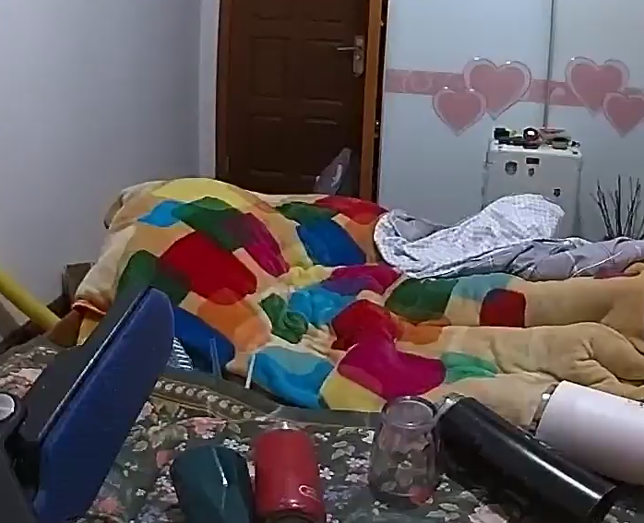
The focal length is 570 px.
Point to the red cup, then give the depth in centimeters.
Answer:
(287,483), 47.2 centimeters

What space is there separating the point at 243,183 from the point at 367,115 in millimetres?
1127

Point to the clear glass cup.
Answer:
[402,451]

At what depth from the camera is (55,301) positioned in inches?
74.89

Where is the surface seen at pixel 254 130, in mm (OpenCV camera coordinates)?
(-384, -714, 3087)

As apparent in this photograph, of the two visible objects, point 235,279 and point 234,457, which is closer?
point 234,457

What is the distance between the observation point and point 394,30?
2197mm

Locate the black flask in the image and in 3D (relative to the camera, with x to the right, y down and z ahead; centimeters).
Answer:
(525,465), at (17.4, 19.5, 47.4)

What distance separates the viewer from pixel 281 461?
49.9cm

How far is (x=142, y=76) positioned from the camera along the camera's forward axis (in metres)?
2.353

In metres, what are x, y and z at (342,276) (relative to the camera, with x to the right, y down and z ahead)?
(0.041, 0.030, 1.157)

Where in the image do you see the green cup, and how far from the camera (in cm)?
(213, 493), 45.6 cm

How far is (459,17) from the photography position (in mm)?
2120

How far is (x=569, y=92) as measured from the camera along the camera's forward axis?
2.130m

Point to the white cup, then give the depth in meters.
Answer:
(608, 428), 0.478 meters

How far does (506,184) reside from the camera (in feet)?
6.526

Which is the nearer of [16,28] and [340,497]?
[340,497]

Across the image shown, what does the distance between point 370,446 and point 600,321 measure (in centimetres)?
51.7

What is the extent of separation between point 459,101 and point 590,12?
682 millimetres

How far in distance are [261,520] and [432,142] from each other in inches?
81.80

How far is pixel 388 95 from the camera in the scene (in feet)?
7.542

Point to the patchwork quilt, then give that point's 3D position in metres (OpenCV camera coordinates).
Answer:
[317,280], at (-0.009, 0.040, 1.172)
